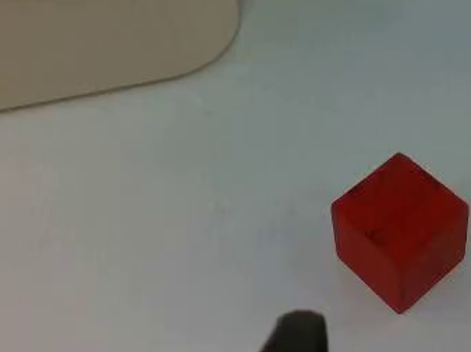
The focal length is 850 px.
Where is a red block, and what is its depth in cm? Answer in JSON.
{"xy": [400, 231], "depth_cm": 39.9}
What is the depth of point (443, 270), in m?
0.430
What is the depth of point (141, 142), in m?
0.511
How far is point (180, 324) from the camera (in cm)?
42.8
